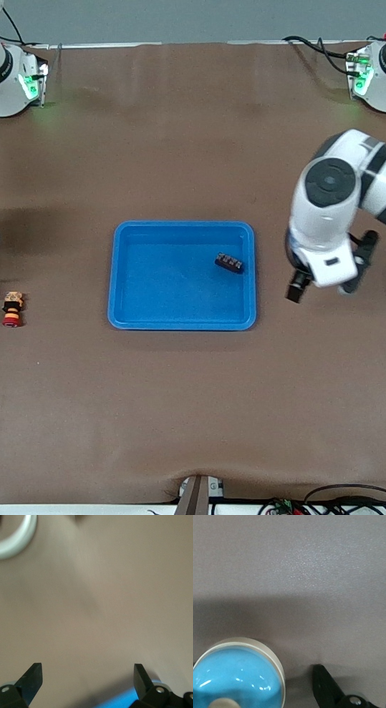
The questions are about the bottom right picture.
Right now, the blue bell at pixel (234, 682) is 50 millimetres from the gripper tips.
